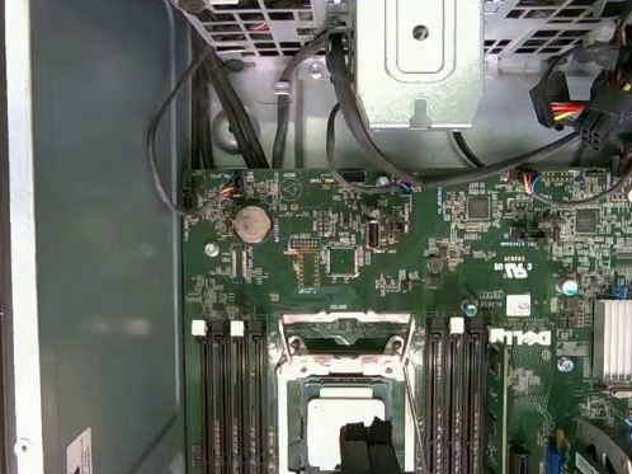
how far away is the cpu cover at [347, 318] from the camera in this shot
27.8 centimetres

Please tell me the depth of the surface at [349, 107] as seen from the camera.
19.8 centimetres

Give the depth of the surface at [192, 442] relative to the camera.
28.6 centimetres

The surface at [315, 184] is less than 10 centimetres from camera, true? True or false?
False

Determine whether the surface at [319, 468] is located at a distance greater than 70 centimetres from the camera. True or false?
False

